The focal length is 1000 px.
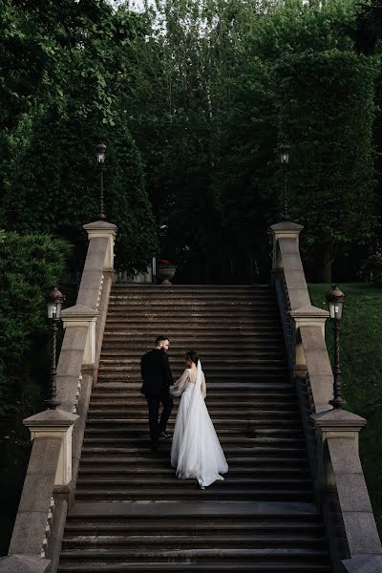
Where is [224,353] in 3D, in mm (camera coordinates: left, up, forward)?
(-714, -1419, 21000)

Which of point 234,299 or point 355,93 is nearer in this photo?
point 234,299

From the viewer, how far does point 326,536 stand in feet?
46.2

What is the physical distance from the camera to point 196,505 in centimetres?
1496

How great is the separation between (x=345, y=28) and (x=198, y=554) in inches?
529

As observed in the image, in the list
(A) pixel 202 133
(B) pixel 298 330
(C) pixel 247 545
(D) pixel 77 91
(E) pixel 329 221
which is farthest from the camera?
(A) pixel 202 133

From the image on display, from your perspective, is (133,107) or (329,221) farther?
(133,107)

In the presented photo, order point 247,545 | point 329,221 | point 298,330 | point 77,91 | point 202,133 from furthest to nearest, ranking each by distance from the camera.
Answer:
point 202,133, point 329,221, point 77,91, point 298,330, point 247,545

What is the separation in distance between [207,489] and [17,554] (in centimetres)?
383

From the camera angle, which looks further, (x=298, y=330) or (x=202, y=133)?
(x=202, y=133)

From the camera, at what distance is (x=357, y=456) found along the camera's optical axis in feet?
46.3

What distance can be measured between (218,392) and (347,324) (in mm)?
6615

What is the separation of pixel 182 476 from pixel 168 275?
1625 cm

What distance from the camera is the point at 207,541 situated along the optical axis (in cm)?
1393

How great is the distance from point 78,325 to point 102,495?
14.8 ft

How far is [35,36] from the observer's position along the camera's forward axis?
20.5 meters

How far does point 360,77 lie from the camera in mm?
33844

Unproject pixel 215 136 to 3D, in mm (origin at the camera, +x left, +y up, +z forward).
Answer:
(-1048, 6475, 42906)

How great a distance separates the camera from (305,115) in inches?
1346

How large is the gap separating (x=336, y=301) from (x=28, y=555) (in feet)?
19.2

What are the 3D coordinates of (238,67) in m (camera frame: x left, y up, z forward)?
(-2.14, 9.91, 45.06)

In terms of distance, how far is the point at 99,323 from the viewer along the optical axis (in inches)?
845

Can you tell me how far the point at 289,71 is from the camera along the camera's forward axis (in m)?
34.0
